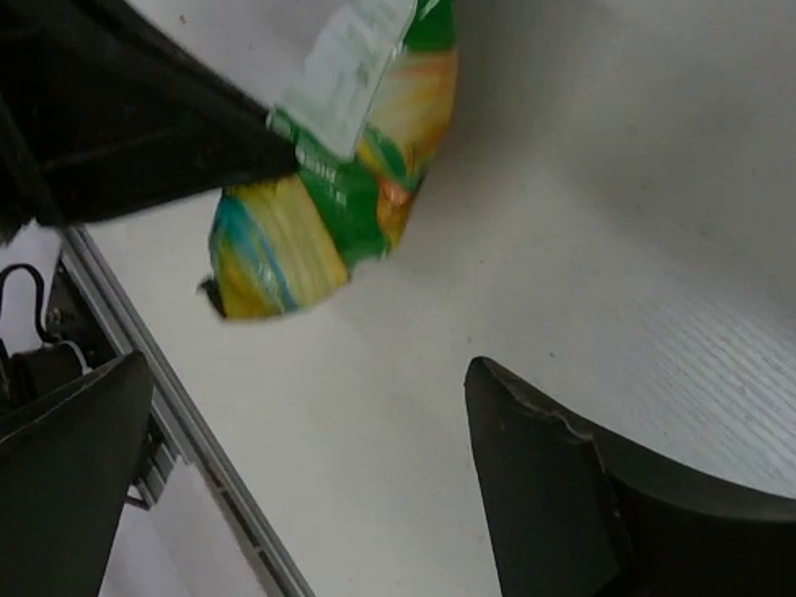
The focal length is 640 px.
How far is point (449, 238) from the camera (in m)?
0.272
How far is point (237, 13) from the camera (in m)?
0.353
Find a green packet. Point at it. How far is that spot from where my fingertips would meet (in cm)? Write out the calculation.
Where the fingertips would meet: pixel (307, 369), depth ≈ 14.9 cm
Green packet: pixel (369, 101), depth ≈ 19.1 cm
Forward = object depth - fingertip depth = 19.1 - 14.9 = 4.2 cm
Right of the fingertips ≈ 1.7 cm
Down from the fingertips ≈ -7.5 cm
Distance = sqrt(forward^2 + right^2 + down^2) = sqrt(4.2^2 + 1.7^2 + (-7.5)^2) = 8.8 cm
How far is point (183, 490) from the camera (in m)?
0.476
